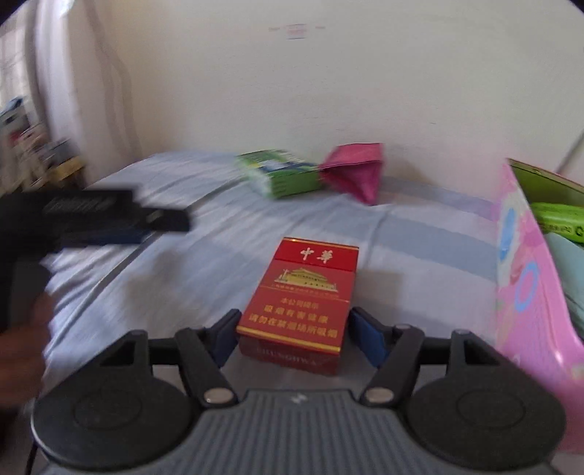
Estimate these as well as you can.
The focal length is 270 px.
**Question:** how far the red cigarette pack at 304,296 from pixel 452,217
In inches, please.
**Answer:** 8.5

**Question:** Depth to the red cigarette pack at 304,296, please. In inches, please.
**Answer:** 5.1

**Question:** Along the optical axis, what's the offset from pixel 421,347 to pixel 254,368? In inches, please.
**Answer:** 2.1

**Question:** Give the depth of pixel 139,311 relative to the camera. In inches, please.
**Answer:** 6.8

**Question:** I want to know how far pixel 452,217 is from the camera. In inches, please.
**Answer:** 10.2

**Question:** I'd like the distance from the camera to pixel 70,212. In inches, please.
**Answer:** 3.8

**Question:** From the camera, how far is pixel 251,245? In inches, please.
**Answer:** 9.1

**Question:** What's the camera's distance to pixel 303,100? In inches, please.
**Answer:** 14.3

